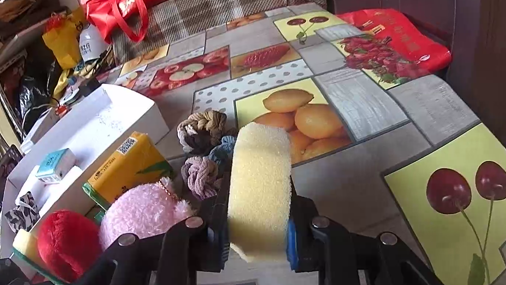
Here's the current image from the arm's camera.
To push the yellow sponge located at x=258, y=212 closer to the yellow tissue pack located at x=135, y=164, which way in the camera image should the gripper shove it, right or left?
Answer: left
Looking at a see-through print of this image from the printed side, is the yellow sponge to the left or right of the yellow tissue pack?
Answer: right
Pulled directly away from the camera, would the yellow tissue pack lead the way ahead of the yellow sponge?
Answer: yes
